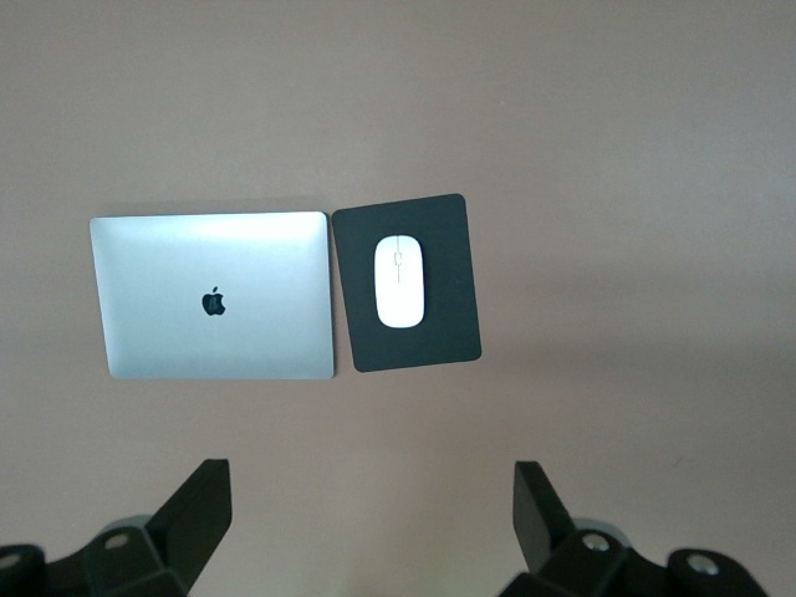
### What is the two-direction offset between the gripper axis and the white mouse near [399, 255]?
Right 0.3 in; up 3.3 in.

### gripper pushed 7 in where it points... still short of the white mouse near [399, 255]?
Yep.

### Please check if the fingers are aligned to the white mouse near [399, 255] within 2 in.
Nope.

